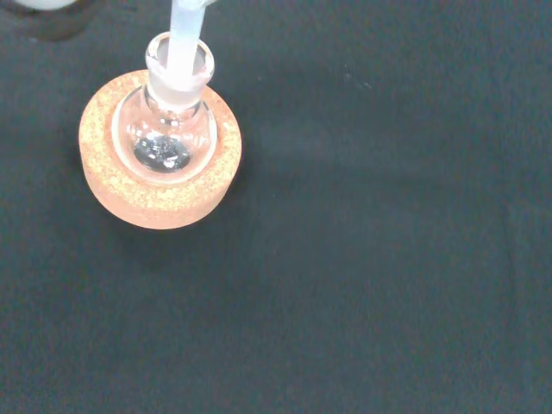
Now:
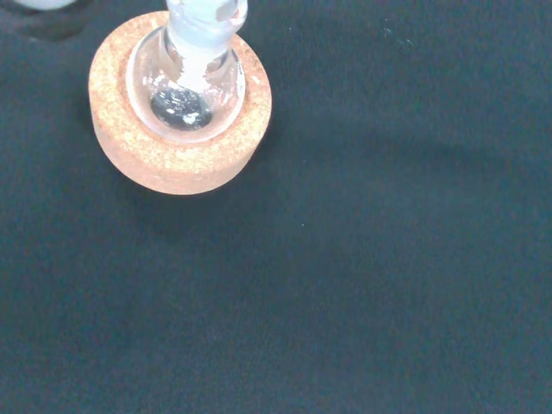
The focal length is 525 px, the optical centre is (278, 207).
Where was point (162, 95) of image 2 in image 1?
[144, 143]
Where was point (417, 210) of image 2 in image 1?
[377, 235]
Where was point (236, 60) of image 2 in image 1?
[208, 110]
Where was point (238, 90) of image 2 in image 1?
[211, 136]
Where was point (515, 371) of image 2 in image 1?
[472, 378]
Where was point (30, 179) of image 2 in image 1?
[29, 221]
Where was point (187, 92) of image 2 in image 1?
[166, 139]
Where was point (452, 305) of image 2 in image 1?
[412, 320]
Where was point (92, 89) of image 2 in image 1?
[82, 141]
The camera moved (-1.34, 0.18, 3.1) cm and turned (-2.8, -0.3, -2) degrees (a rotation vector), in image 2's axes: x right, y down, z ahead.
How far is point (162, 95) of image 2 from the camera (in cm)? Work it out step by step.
In image 1: (144, 143)
Lens distortion: small
Corrected for the turn = (144, 143) rotated by (2.8, 0.3, 2) degrees = (149, 112)
Parallax in y = 112 - 95 = 17 px
Pixels from centre = 112 - 207 = -95 px
Depth = (focal length * move down - pixels from centre * move ahead) / parallax = (525 * 0.18 - (-95) * 3.1) / 17 = (94.5 - (-294.5)) / 17 = 389 / 17 = 22.9 cm
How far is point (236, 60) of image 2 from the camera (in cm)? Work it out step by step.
In image 1: (208, 110)
Lens distortion: small
Corrected for the turn = (208, 110) rotated by (2.8, 0.3, 2) degrees = (214, 81)
Parallax in x = 214 - 236 = -22 px
Pixels from centre = 214 - 278 = -64 px
Depth = (focal length * move right - pixels from centre * move ahead) / parallax = (525 * (-1.34) - (-64) * 3.1) / (-22) = (-703.5 - (-198.4)) / (-22) = -505.1 / (-22) = 23.0 cm
